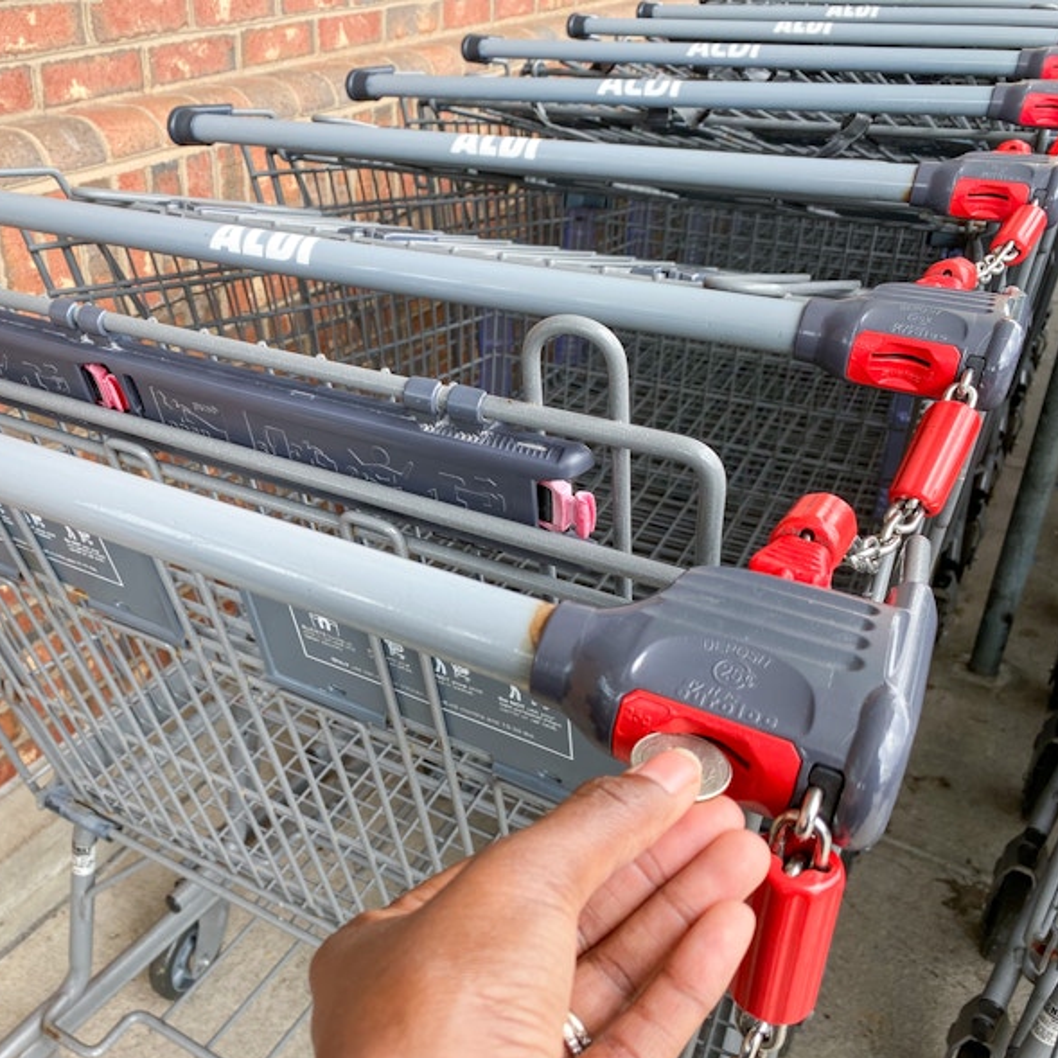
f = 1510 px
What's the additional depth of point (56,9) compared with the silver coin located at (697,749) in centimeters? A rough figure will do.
The gap is 45 cm.
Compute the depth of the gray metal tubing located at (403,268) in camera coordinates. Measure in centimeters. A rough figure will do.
Around 60 cm.
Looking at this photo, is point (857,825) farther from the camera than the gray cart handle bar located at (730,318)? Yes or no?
no
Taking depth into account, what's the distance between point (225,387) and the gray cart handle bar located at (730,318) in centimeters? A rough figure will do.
The distance is about 18 cm.
